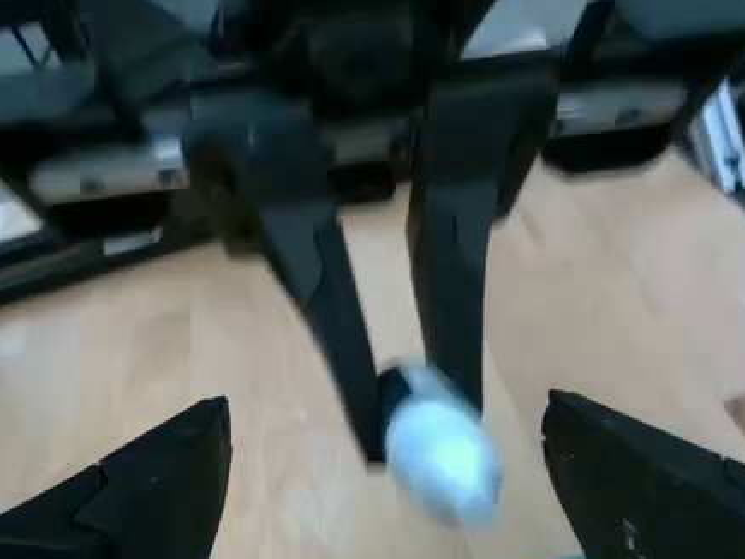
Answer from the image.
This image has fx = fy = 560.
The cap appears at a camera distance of 8 cm.
